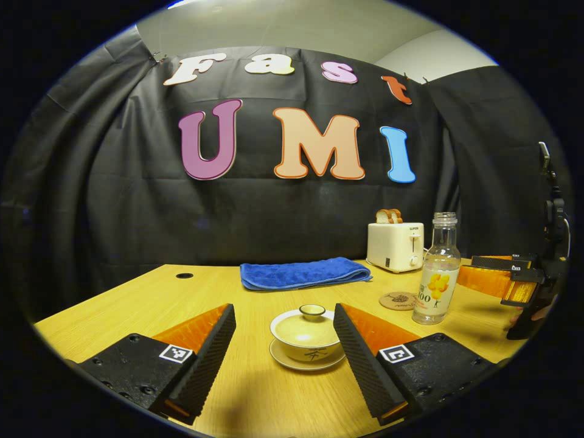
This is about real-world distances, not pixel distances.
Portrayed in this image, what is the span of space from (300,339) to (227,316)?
2.95 inches

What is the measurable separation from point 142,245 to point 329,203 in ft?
2.23

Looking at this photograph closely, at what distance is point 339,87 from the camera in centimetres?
64.5

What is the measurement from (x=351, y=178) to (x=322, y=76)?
55.8 cm

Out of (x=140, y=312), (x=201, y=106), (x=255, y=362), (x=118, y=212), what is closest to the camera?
(x=255, y=362)

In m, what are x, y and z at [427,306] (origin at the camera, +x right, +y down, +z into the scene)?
(0.191, 0.137, 0.197)

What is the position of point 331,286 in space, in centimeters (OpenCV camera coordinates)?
(9.4, 17.9, 42.7)

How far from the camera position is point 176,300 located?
1.009 ft

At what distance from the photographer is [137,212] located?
0.51 metres

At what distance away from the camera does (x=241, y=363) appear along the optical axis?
0.15 meters

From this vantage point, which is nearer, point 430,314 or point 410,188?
point 430,314

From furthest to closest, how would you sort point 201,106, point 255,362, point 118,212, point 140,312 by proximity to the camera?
point 201,106 → point 118,212 → point 140,312 → point 255,362

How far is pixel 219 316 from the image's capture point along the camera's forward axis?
115 millimetres

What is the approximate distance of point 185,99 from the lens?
560 mm

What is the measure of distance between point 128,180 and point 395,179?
3.172 feet

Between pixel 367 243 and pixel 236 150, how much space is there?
59.2cm

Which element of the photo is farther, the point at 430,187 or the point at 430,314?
the point at 430,187

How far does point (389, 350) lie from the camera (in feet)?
0.20

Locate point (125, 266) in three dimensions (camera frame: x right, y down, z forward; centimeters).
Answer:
(-55.1, 17.5, 45.2)

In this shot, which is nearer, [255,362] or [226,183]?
[255,362]

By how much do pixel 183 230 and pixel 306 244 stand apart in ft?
1.40

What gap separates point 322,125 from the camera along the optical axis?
62.8cm

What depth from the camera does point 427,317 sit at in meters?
0.19
